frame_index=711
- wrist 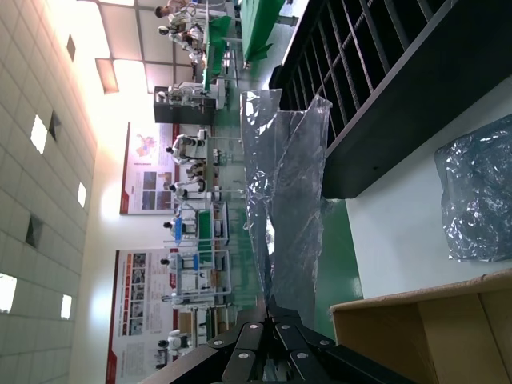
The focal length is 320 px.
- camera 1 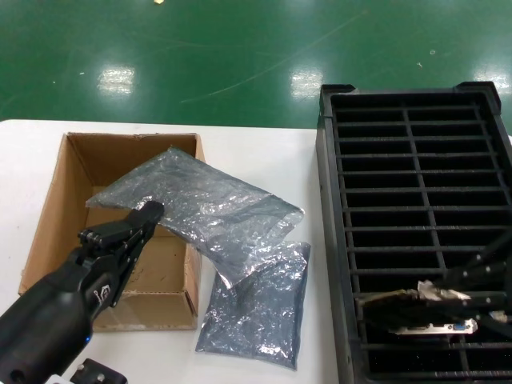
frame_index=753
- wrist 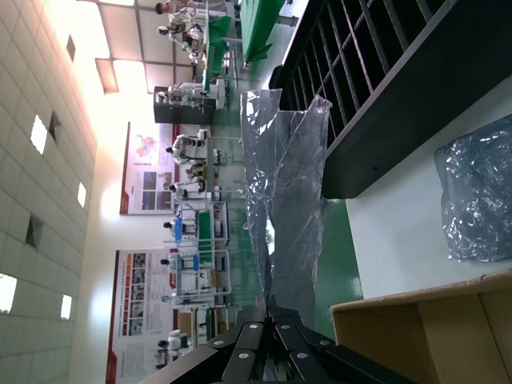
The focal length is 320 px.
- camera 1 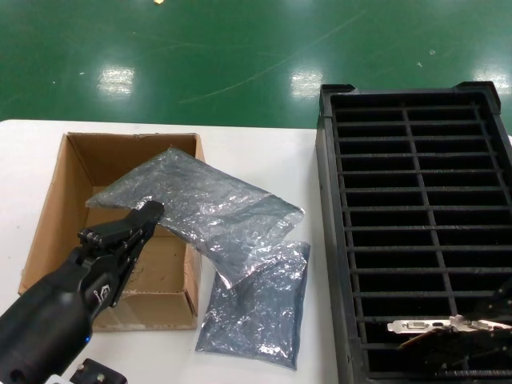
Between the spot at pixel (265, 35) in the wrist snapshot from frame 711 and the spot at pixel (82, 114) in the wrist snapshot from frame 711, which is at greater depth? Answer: The spot at pixel (82, 114) in the wrist snapshot from frame 711.
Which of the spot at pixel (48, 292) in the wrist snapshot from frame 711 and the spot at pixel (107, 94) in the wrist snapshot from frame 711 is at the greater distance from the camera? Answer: The spot at pixel (107, 94) in the wrist snapshot from frame 711.
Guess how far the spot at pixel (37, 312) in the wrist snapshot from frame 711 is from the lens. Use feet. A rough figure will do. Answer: 16 ft.
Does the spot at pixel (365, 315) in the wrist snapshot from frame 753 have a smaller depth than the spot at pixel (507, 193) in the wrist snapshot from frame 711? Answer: No.
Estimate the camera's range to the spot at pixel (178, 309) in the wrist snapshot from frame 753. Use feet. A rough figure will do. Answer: 23 ft.
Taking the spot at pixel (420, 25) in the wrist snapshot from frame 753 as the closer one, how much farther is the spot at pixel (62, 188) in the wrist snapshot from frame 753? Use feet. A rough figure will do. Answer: 18 ft.
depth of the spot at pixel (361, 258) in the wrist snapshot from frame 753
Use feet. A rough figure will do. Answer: 2 ft.
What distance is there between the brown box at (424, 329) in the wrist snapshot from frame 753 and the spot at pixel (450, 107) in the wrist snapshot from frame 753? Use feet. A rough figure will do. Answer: 1 ft.
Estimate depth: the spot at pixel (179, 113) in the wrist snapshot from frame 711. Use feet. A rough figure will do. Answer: 27 ft.
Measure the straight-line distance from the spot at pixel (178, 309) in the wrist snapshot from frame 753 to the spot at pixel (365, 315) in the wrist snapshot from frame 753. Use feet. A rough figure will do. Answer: 24 ft.
